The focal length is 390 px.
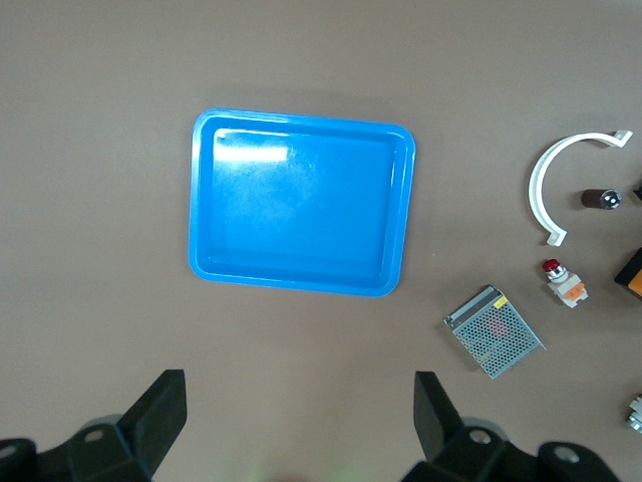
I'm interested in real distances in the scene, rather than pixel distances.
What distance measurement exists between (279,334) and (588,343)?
20.69 inches

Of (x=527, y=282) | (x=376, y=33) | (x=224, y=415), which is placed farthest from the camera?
(x=224, y=415)

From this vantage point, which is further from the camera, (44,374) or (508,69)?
(44,374)

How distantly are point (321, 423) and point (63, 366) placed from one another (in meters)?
0.464

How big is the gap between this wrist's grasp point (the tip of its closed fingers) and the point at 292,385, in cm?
54.4

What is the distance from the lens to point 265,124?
0.583 metres

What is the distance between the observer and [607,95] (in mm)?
588

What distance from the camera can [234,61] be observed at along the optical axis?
59.0 centimetres

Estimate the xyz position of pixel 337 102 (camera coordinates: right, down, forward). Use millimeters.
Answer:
(21, -219, 597)

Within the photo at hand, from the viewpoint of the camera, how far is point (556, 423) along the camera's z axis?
0.681m

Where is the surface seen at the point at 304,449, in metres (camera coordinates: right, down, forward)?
(-0.036, 0.367, 0.696)

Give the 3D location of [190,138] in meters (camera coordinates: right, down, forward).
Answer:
(-0.211, -0.169, 0.609)

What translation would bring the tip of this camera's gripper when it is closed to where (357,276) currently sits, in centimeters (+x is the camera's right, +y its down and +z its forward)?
(6.5, -1.1, 47.5)

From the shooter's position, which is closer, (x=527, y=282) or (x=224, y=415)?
(x=527, y=282)

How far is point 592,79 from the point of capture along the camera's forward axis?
585 millimetres

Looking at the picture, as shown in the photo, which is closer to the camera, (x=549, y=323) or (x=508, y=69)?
(x=508, y=69)

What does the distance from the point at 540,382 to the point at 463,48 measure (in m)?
0.564

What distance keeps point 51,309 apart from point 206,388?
295 mm

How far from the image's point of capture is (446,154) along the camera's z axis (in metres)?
0.607

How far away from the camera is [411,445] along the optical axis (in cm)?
69.3

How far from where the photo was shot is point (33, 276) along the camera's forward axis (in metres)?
0.649

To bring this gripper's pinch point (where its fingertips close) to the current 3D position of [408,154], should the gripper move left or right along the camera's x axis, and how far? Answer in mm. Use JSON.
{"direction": "right", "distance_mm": 137}

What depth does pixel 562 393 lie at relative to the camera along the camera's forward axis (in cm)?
67.1

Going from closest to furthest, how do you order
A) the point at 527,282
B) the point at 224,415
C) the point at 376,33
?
the point at 376,33 → the point at 527,282 → the point at 224,415

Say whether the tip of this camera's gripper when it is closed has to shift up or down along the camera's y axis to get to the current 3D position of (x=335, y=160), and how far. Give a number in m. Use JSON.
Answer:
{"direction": "up", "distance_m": 0.196}

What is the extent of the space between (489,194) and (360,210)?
206mm

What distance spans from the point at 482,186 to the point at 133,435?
60.6cm
